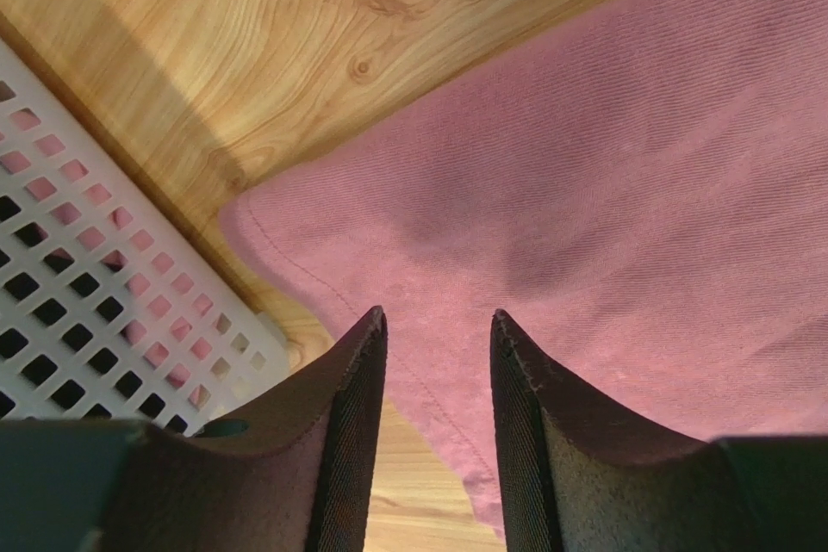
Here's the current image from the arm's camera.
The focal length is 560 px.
* **the white basket located at <63, 313> offset from fingertips along pointing direction:** 0.8 cm
* **lateral gap from the jaws to the white basket located at <63, 313>:** Left: 11.1 cm
